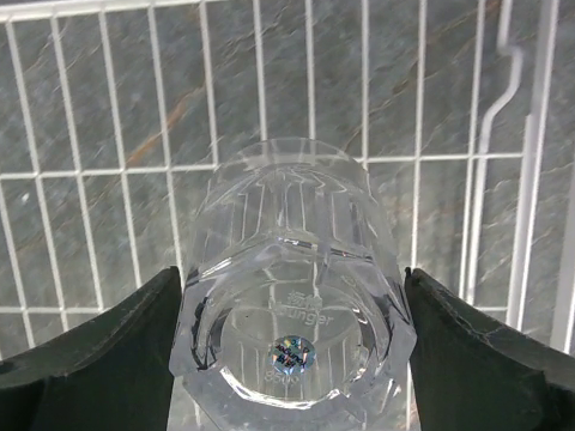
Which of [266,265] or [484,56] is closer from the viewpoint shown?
[266,265]

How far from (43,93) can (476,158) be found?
0.894ft

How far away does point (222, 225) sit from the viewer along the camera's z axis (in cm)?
13.7

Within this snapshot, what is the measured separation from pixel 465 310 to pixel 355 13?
20.9 cm

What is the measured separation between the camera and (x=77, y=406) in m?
0.075

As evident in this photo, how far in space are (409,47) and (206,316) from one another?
209 millimetres

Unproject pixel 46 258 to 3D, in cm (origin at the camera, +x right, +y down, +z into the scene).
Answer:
(-17.1, 3.0, 33.4)

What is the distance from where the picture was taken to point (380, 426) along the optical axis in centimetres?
33.3

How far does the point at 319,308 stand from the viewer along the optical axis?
4.80 inches

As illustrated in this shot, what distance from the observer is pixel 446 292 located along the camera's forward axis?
4.78 inches

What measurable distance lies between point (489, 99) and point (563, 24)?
5.3cm

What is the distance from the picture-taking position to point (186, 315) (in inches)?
4.85

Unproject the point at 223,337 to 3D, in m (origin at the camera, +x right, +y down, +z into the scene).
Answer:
(-0.017, 0.033, 0.126)

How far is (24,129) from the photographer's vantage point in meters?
0.311

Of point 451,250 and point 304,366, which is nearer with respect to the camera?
point 304,366

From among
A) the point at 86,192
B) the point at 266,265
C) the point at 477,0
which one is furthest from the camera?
the point at 86,192

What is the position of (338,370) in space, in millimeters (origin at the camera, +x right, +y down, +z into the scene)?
(14, 43, 126)

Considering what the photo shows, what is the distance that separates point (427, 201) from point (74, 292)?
0.832ft

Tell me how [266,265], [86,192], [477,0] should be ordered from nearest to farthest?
[266,265] < [477,0] < [86,192]

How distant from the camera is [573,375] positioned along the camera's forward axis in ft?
0.226

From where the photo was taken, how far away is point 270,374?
0.129 meters

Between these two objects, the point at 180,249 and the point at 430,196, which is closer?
the point at 430,196

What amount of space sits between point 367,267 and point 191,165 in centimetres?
20.7
